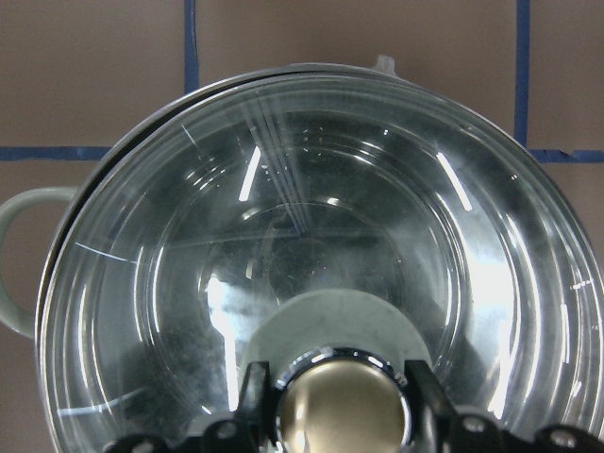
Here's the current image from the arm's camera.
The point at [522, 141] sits 32.5 cm from the camera.
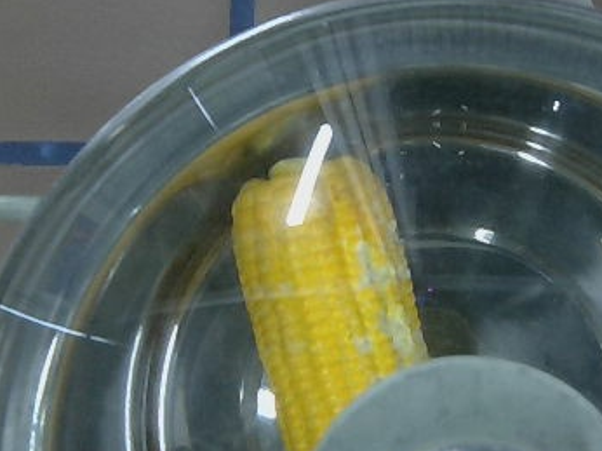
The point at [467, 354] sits 28.8 cm from the camera.
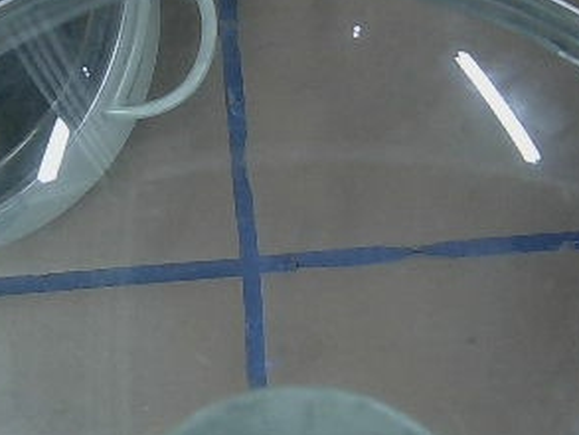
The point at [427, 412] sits 51.4 cm from the camera.
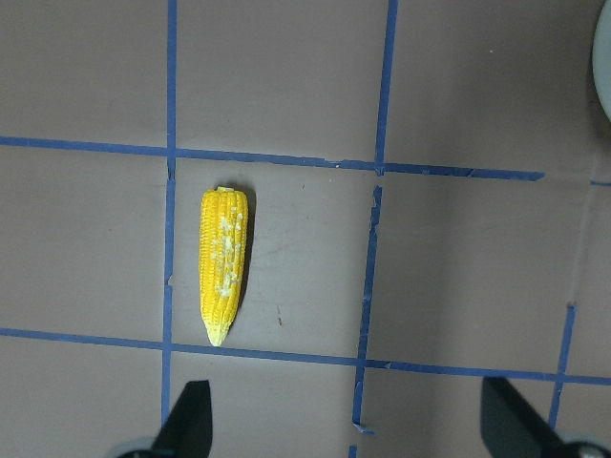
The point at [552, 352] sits 53.0 cm from the camera.
